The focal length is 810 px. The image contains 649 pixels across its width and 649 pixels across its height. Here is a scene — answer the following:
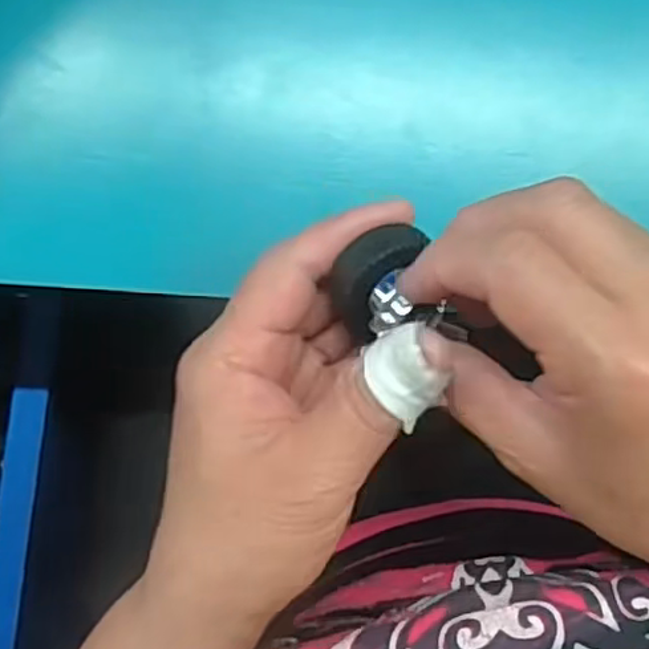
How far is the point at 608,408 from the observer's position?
189 millimetres

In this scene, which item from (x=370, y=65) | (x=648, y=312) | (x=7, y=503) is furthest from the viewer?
(x=7, y=503)

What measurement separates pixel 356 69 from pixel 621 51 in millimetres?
106

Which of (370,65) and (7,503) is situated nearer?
(370,65)

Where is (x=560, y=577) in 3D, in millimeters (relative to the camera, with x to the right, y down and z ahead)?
(82, 88, 270)

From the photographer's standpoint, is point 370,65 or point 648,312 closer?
point 648,312

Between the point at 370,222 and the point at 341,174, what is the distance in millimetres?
56

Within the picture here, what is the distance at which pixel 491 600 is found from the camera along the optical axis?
0.263 meters

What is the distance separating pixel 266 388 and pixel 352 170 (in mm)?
103

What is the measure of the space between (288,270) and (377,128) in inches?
3.51

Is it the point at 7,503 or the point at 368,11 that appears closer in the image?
the point at 368,11

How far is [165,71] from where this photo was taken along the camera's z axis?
0.314 m

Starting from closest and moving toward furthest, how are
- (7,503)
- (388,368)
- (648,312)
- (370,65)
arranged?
(648,312) < (388,368) < (370,65) < (7,503)

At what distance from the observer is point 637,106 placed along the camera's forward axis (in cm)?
30.3

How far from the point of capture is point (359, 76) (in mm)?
310

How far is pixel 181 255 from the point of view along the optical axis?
0.356 m

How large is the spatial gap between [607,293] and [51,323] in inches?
12.52

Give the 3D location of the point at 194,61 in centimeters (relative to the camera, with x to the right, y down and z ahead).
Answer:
(-4.6, -9.7, 31.0)

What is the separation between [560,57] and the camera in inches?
12.13

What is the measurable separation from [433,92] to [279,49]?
0.060m

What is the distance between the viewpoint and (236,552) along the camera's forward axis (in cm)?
23.3

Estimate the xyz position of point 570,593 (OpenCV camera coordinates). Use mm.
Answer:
(81, 89, 255)

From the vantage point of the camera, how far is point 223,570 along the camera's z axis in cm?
23.5
